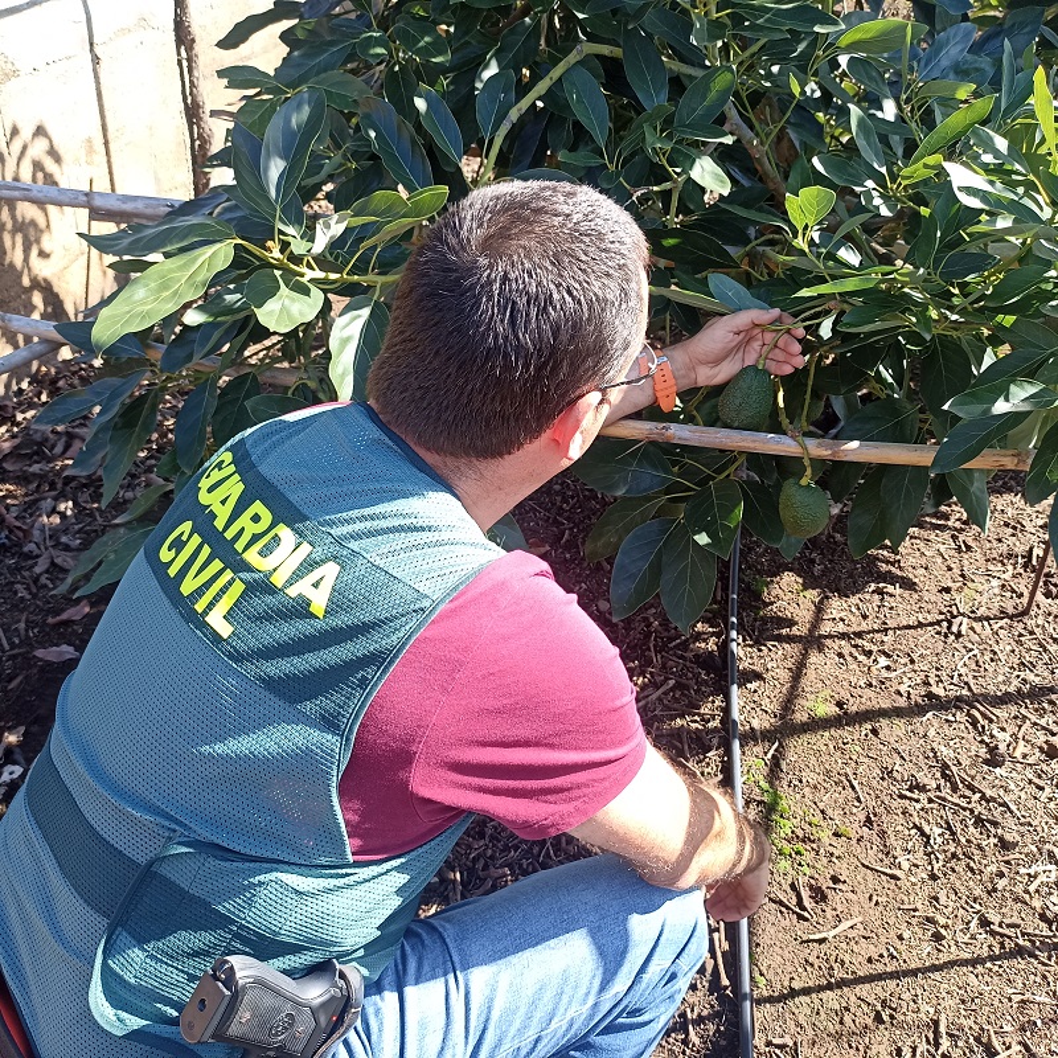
Input: Give an estimate of the distance between the wooden stake near (792, 447) and the dark green leaf near (160, 236). In metres, please. Digits only.
Output: 0.93
Input: Let me know the depth of the wooden stake near (792, 447). In metres, please. Digits only.
Output: 2.48
Input: In the real world, how long is the dark green leaf near (160, 236)? In metres, please. Digits only.
Output: 0.19
